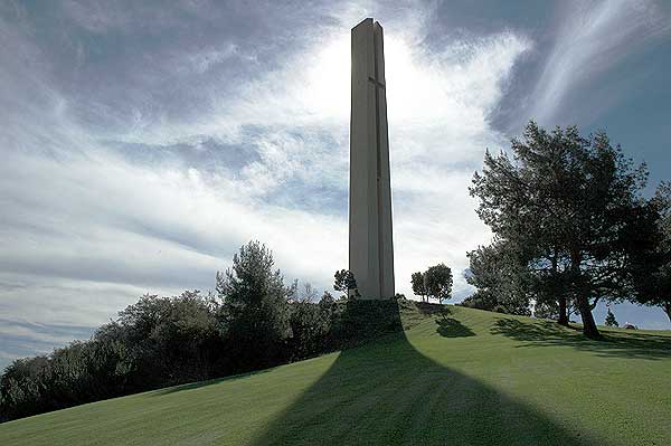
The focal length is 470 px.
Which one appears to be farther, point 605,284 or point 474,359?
point 605,284

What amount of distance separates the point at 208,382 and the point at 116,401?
129 inches

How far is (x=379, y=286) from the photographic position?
125 feet

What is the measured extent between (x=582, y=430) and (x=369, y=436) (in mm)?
2687

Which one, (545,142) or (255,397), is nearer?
(255,397)

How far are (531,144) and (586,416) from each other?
74.4 feet

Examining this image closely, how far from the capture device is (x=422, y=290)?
49.3 m

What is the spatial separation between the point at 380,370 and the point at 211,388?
534 cm

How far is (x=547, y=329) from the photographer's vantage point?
92.5 feet

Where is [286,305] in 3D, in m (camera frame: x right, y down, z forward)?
(-2.84, 4.84, 27.25)

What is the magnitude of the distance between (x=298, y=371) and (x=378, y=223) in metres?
24.0

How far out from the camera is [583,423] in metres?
6.22

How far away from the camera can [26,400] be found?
22406mm

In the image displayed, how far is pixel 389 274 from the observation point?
3931 centimetres

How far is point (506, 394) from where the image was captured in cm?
838

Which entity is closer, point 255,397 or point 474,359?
point 255,397

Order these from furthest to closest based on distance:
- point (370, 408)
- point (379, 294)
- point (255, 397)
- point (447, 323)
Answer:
point (379, 294)
point (447, 323)
point (255, 397)
point (370, 408)

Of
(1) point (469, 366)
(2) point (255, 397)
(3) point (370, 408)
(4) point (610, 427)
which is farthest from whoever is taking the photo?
(1) point (469, 366)

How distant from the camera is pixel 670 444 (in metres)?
5.34

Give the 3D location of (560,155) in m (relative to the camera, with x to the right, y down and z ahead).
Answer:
(12.40, -3.69, 25.66)

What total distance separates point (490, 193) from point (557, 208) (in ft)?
11.9

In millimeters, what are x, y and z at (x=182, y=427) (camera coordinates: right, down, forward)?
(-2598, 3483, 7934)

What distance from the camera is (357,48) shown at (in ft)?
141
